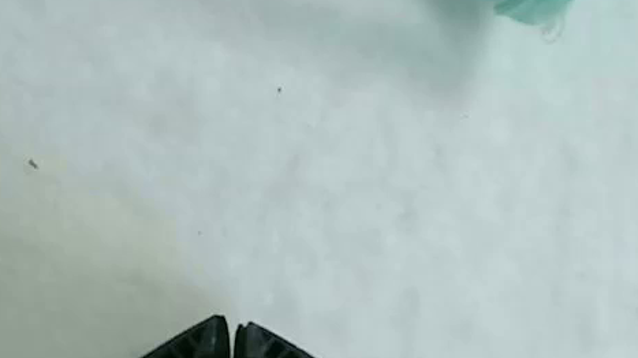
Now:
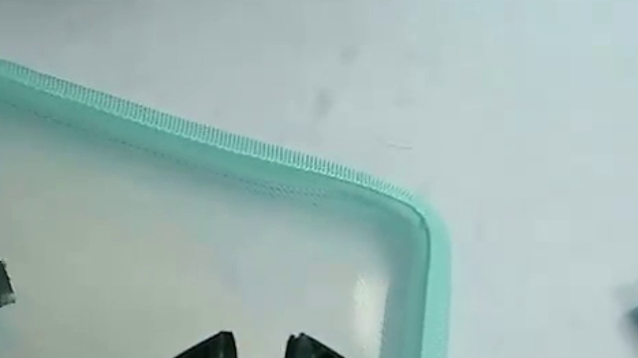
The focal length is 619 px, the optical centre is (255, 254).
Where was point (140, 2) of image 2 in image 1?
out of view
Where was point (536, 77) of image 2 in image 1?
out of view
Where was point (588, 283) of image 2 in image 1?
out of view
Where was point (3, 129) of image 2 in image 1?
out of view
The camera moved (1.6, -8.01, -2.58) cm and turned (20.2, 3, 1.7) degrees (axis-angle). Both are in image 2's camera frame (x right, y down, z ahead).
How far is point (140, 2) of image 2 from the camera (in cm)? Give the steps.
Same point in image 1: out of view, so can't triangulate
Depth by eye ≈ 26.4 cm
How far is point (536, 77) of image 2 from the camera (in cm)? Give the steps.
Same point in image 1: out of view, so can't triangulate
Depth by eye ≈ 27.3 cm
